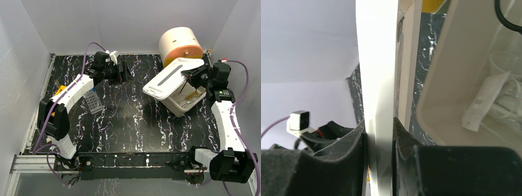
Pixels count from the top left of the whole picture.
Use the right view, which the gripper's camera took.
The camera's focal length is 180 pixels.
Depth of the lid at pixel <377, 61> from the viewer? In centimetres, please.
7.9 centimetres

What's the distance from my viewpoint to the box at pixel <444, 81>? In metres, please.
0.283 metres

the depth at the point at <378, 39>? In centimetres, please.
7.5 centimetres

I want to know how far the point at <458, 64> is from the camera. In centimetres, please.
27.7 centimetres

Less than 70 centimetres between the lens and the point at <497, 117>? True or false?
true

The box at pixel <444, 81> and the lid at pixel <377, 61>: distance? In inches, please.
8.8 inches

